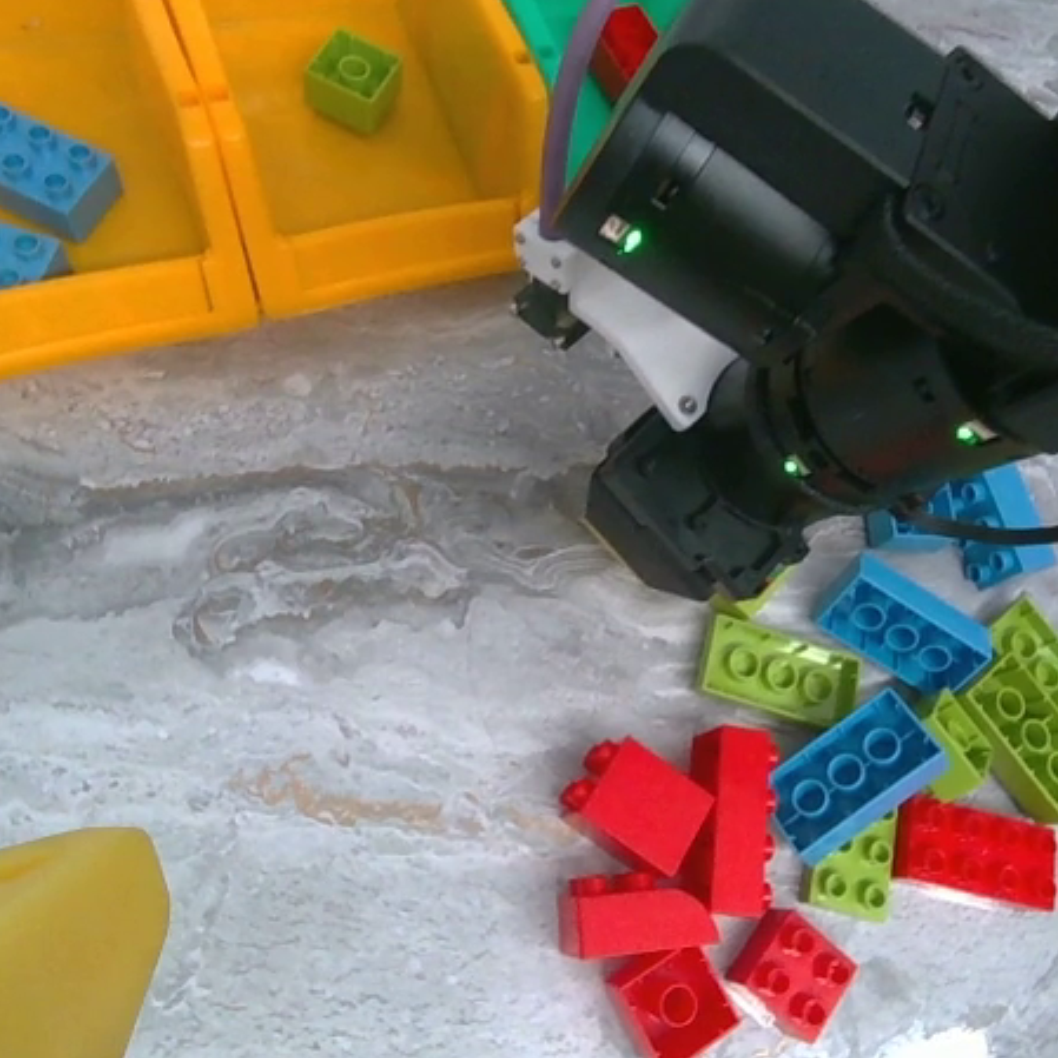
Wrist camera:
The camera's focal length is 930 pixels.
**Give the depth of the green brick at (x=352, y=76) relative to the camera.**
Somewhere near 40 cm.

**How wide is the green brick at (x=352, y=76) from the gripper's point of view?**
4 cm

